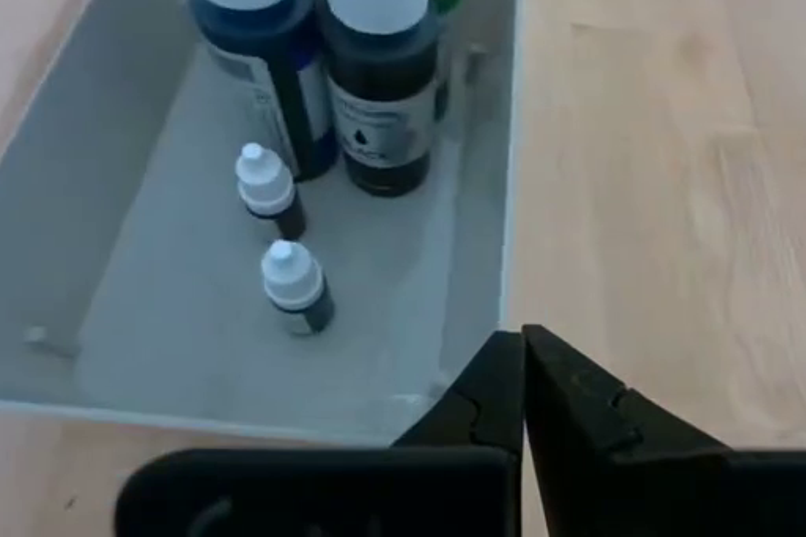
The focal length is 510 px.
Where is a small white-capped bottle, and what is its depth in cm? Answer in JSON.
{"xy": [296, 285], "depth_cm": 15.2}
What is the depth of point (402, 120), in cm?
16.5
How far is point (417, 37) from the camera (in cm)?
14.1
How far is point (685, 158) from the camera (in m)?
0.244
